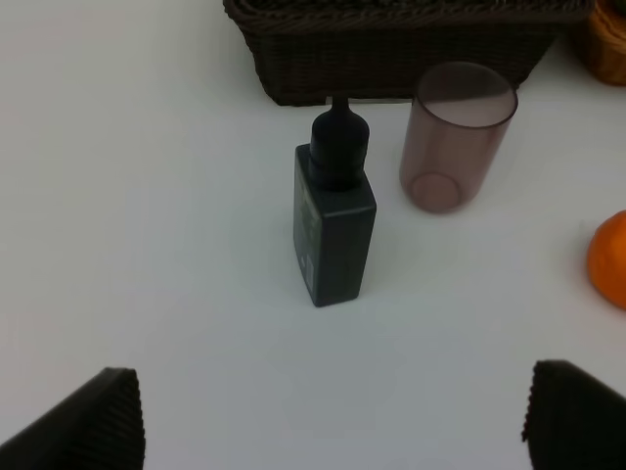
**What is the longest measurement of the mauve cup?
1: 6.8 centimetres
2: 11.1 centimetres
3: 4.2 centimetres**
2

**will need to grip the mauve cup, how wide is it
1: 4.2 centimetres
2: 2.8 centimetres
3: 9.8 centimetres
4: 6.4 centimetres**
4

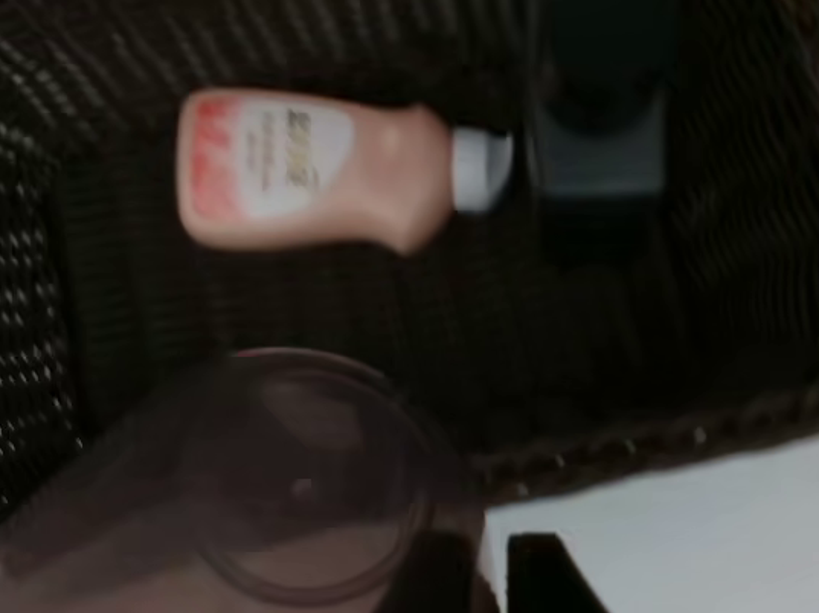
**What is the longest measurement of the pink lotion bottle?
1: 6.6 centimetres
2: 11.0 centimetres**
2

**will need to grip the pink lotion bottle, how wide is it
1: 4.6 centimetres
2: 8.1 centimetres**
1

